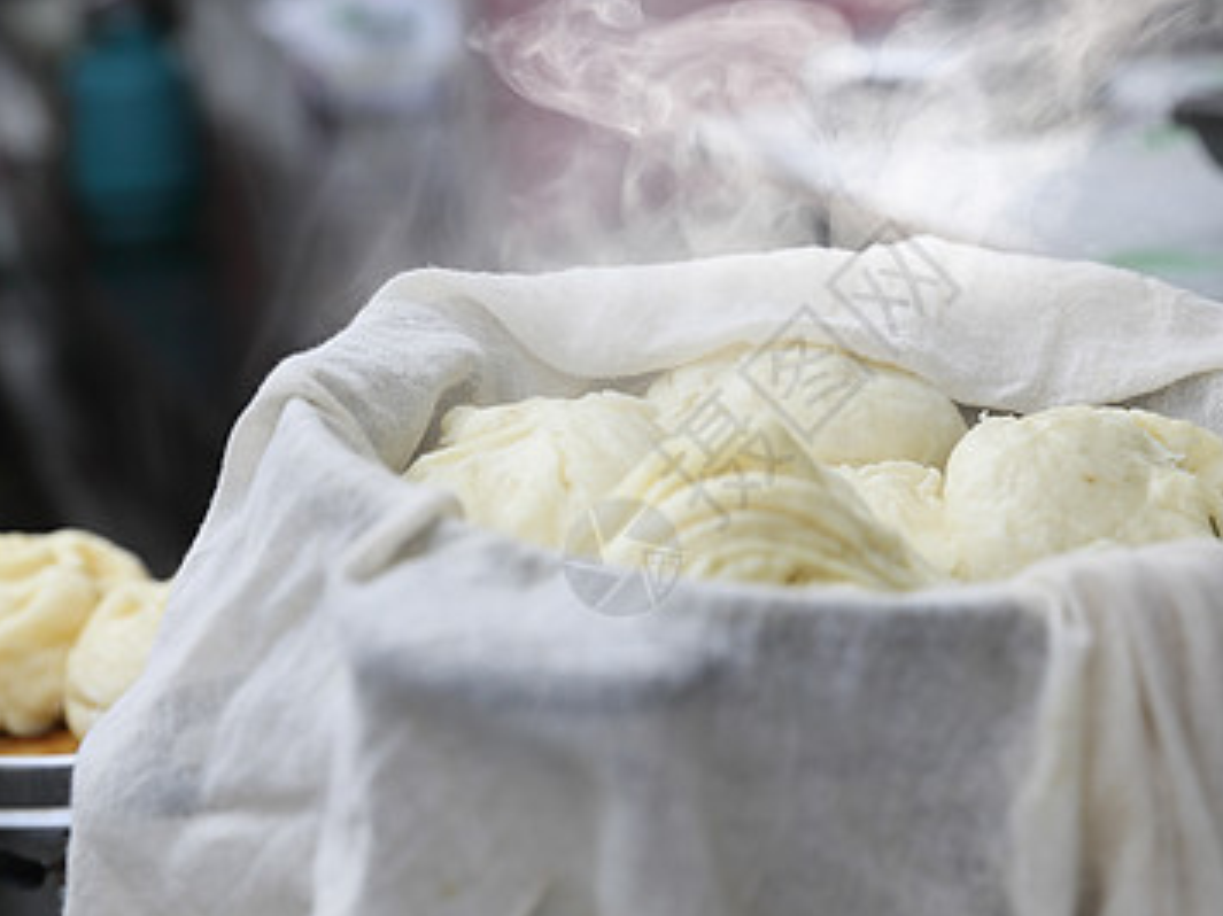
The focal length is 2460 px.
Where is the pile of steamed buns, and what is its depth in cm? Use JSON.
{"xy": [828, 473], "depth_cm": 74.6}
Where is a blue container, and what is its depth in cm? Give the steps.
Position in the image: (132, 139)
Opposite edges: (118, 15), (142, 246)
Span in pixels = sqrt((142 - 118)^2 + (246 - 15)^2) = 232 px
Real span ≈ 26.9 cm
Depth = focal length * real span / span in pixels = 2460 * 26.9 / 232 = 285.2 cm
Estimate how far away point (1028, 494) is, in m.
0.759
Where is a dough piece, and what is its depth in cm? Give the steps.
Position in the image: (759, 518)
Opposite edges: (618, 487), (938, 576)
Span in pixels = sqrt((938 - 618)^2 + (576 - 487)^2) = 332 px
Real span ≈ 9.5 cm
Depth = focal length * real span / span in pixels = 2460 * 9.5 / 332 = 70.4 cm
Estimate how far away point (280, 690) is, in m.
0.711
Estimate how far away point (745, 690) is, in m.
0.639
